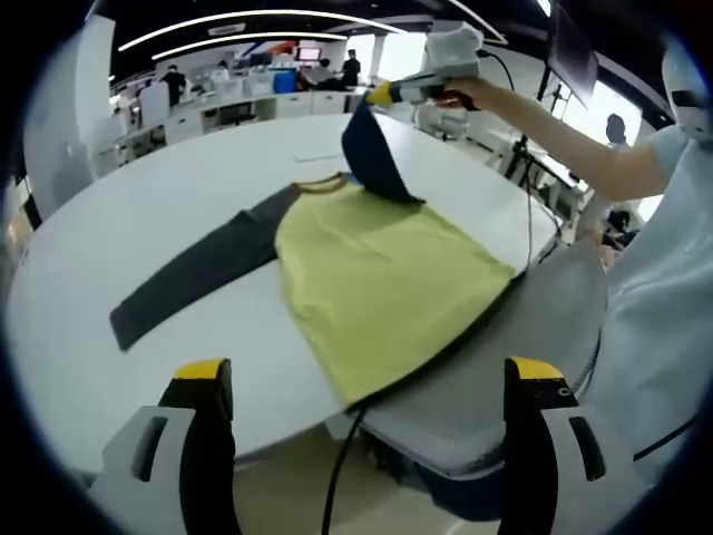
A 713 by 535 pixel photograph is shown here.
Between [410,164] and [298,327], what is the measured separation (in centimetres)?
61.5

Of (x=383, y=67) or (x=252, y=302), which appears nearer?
(x=252, y=302)

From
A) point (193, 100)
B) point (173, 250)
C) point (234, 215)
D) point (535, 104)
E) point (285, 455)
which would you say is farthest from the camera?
point (193, 100)

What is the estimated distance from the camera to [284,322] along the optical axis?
0.897 ft

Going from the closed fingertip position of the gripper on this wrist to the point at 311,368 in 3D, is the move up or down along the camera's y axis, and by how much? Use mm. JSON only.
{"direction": "down", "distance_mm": 67}

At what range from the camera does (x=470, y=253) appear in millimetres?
420

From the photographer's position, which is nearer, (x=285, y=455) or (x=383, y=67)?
(x=285, y=455)

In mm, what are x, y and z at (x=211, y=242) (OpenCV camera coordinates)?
(-269, -34, 347)

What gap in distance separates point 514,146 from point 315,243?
3.505ft

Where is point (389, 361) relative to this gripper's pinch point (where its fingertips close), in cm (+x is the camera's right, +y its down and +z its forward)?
(3.0, 6.5, 13.2)

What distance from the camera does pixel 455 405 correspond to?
0.22m

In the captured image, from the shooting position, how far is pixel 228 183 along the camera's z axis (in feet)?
1.61

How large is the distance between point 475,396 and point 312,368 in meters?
0.20

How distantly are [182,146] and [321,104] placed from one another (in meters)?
1.91

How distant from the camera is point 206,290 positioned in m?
0.28

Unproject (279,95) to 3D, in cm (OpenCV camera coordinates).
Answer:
(-86.8, -166.8, 181.7)

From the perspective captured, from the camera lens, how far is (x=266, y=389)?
0.21 metres

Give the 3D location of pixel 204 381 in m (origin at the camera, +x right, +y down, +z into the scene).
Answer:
(-0.069, 0.051, 0.073)

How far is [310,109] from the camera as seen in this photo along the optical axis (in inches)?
83.16

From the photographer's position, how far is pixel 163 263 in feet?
0.97

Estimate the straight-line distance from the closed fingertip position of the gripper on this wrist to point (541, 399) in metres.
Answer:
0.10

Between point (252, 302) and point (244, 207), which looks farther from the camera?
point (244, 207)

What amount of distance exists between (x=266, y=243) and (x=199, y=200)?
10.03 inches

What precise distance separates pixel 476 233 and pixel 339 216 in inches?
11.50

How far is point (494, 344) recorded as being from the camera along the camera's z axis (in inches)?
11.30

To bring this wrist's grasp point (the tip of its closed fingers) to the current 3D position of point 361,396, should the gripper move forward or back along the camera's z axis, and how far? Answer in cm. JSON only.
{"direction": "forward", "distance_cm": 9.4}

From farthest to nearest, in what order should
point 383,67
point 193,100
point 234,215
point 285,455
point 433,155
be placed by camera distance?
point 383,67, point 193,100, point 433,155, point 234,215, point 285,455
